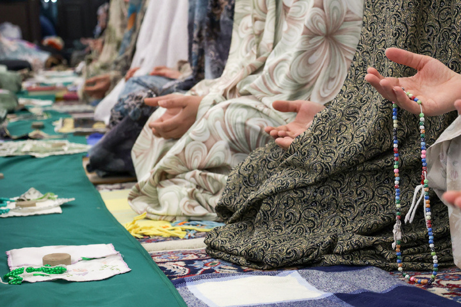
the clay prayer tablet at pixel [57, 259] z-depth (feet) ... 5.0
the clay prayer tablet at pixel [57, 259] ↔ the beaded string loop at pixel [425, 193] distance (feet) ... 2.1
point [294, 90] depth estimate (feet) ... 6.3
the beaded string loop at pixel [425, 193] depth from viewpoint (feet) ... 4.8
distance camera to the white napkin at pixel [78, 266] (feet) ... 5.1
